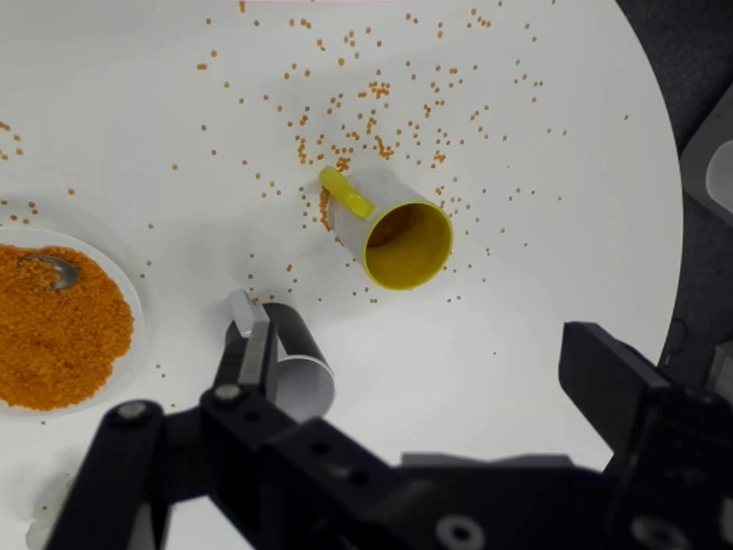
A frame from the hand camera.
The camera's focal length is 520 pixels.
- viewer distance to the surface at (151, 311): 475 mm
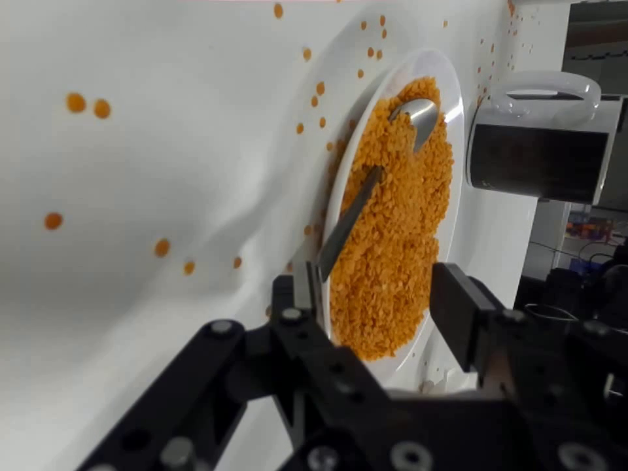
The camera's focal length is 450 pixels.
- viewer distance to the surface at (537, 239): 2619 mm
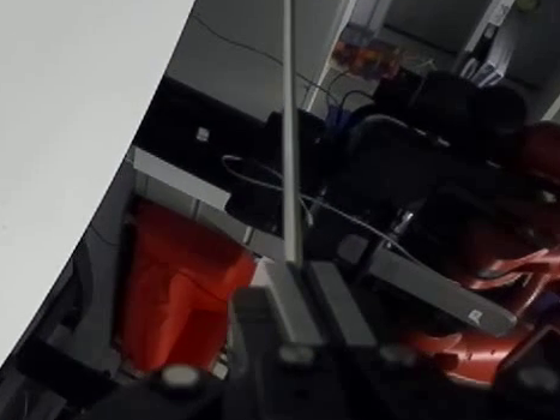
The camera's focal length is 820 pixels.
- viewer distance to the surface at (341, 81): 2848 mm
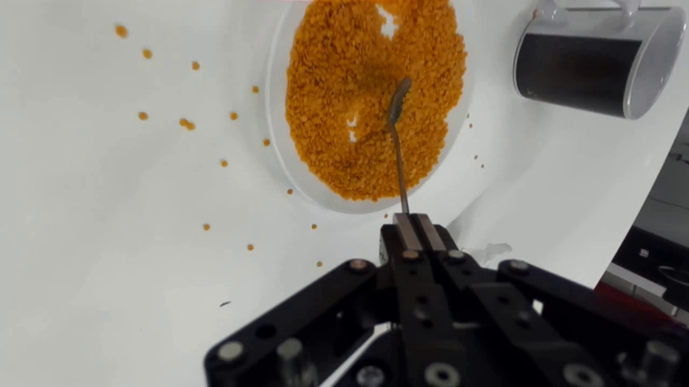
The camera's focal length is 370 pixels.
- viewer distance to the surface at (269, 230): 265 mm
